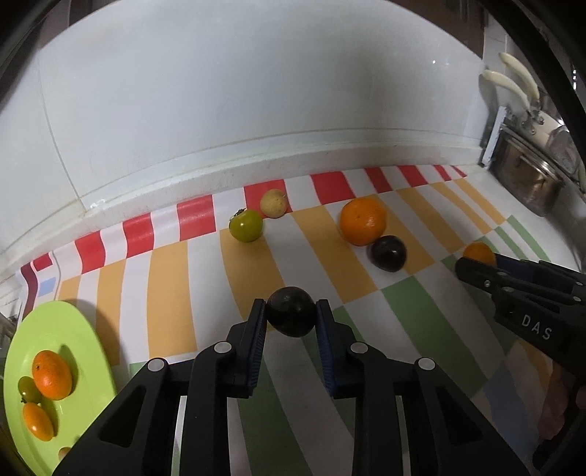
Q: Would it be wrong to deny that the pale yellowish fruit at x=273, y=203 is to the right of the worktop at x=421, y=329, from the camera's perspective?
A: no
Q: If the image were rotated 180 degrees, which side would the worktop at x=421, y=329 be on, right or left?
A: left
Q: Turn this photo 90° to the right: does the green persimmon at x=246, y=225 end up above or below the large orange at x=363, y=220?
A: above
Q: Suppose the large orange at x=363, y=220 is pushed on its right side, camera view. Does it slide toward the pale yellowish fruit at x=273, y=203?
A: yes
